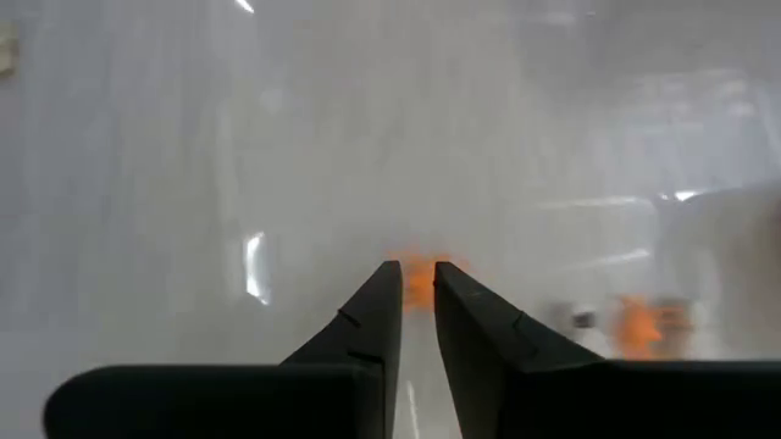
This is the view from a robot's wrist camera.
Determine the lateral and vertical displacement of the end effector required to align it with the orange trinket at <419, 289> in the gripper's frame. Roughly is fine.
right: 1 mm; down: 25 mm
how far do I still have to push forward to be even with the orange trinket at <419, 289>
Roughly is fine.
40 mm
